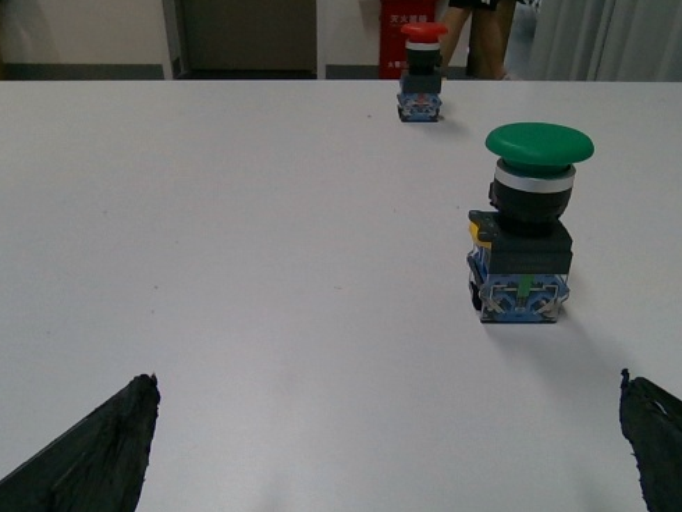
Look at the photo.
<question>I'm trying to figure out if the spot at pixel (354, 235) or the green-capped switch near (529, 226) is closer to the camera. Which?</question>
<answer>The green-capped switch near (529, 226)</answer>
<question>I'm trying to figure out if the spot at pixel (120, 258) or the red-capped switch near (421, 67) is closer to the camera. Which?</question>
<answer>The spot at pixel (120, 258)</answer>
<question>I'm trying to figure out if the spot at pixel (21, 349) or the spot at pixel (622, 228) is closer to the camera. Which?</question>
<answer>The spot at pixel (21, 349)</answer>
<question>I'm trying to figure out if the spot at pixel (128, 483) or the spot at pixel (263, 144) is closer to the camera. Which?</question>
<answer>The spot at pixel (128, 483)</answer>
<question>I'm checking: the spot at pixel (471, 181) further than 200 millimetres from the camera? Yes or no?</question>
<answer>Yes</answer>
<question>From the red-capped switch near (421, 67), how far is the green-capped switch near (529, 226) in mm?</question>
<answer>~285 millimetres</answer>
